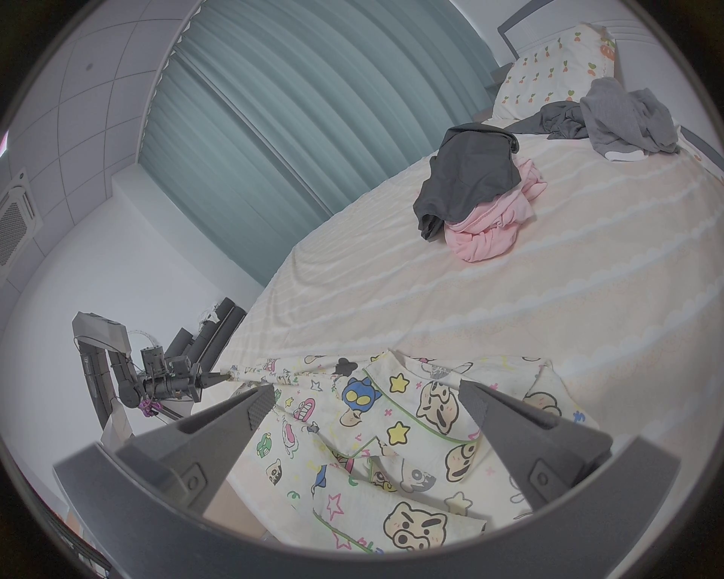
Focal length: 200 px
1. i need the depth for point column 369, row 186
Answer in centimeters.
Roughly 141.0 cm.
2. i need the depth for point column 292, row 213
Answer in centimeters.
Roughly 168.5 cm.
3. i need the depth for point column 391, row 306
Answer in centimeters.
Roughly 31.3 cm.
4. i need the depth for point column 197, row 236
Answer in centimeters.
Roughly 200.3 cm.
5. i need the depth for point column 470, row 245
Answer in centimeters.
Roughly 25.3 cm.
